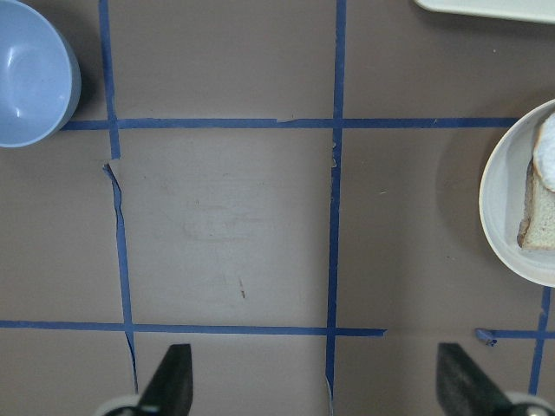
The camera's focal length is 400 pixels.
Which direction of camera yaw, left or right, would bring the plate at (504, 178) closer to the middle of the image?
Answer: Right
Would rotating the camera to the left push the plate at (504, 178) further from the centre of view?
Answer: Yes
